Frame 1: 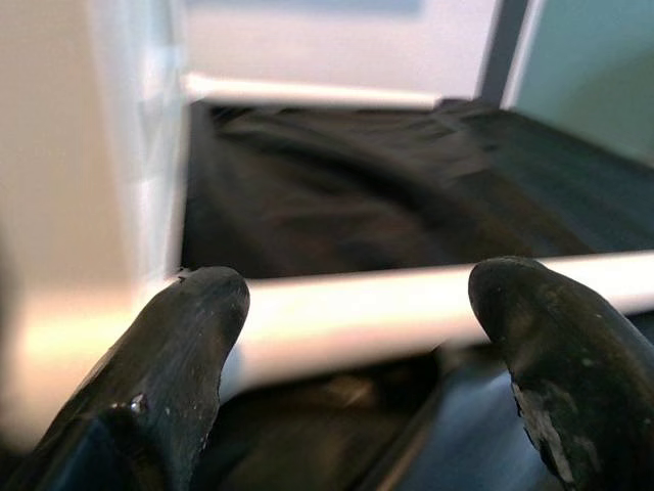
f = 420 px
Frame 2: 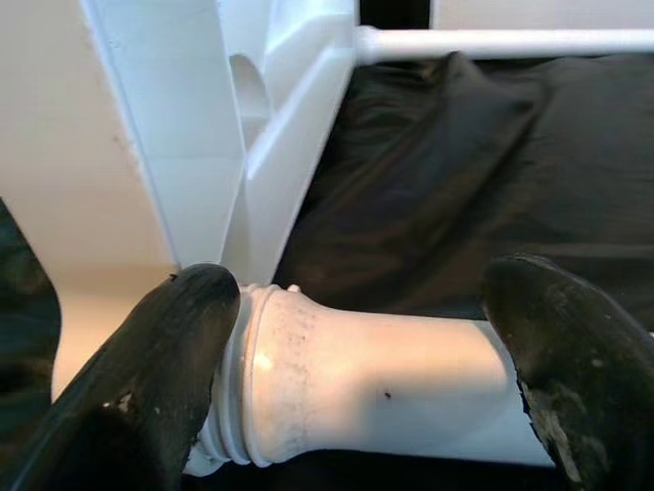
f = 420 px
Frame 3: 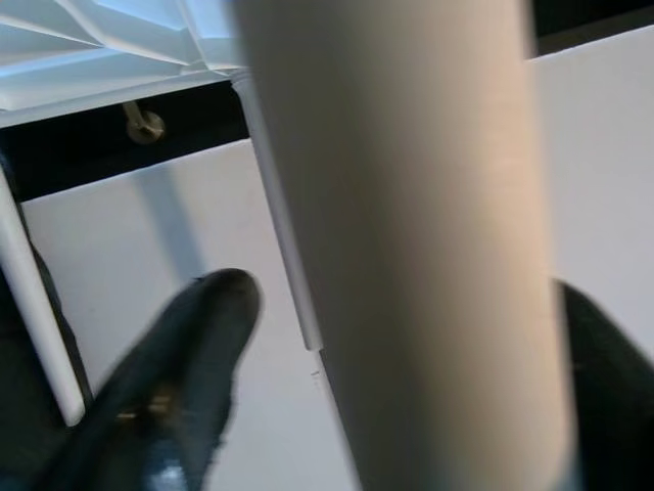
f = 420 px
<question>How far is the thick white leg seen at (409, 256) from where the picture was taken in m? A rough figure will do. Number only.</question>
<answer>0.05</answer>
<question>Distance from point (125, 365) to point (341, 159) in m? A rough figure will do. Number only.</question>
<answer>0.05</answer>
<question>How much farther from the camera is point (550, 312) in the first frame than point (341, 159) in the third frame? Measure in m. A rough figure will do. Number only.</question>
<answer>0.02</answer>
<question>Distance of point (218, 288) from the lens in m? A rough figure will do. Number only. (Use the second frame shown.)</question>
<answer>0.08</answer>
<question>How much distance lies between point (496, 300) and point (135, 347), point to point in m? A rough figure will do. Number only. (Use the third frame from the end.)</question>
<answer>0.07</answer>
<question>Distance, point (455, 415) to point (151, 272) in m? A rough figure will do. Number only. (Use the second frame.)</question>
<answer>0.08</answer>
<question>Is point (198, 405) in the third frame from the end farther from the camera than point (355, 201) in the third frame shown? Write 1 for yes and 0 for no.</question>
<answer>1</answer>
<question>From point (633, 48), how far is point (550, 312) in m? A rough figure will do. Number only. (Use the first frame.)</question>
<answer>1.06</answer>
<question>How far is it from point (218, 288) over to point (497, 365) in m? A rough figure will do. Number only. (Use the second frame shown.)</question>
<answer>0.07</answer>
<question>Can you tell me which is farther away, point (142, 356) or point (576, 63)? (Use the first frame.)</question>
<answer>point (576, 63)</answer>
